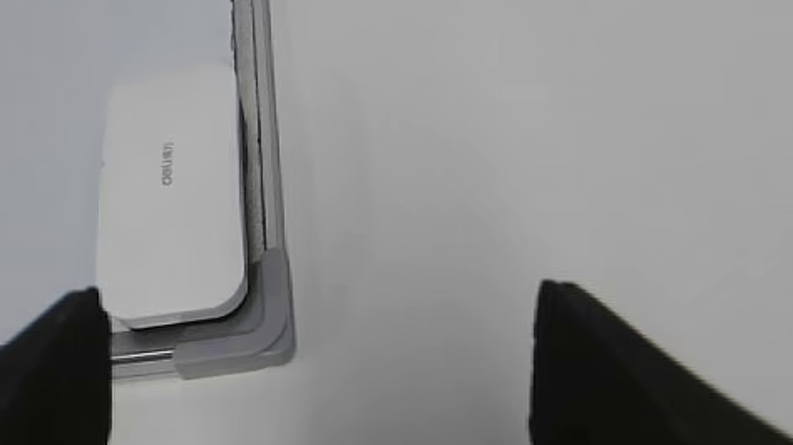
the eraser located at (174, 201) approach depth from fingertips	22 centimeters
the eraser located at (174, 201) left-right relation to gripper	Left
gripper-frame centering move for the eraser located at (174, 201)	6 centimeters to the left; 9 centimeters down
